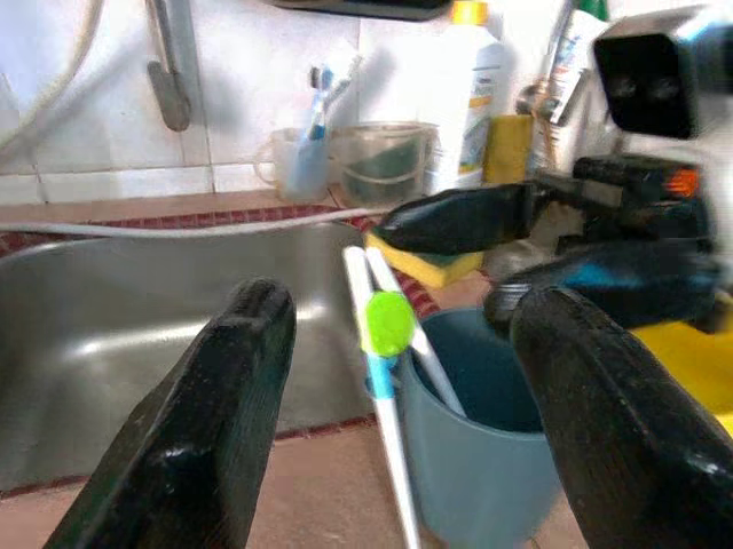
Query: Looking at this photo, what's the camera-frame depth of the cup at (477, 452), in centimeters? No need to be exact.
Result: It's about 18cm away.
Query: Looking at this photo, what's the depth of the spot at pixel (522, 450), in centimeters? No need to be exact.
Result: It's about 17cm away.
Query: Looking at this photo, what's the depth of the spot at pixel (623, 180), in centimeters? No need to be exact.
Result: It's about 17cm away.
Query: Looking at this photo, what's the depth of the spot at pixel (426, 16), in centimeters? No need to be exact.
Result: It's about 56cm away.
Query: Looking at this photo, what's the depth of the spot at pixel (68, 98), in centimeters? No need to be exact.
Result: It's about 50cm away.
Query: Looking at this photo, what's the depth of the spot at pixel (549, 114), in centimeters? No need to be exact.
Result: It's about 62cm away.
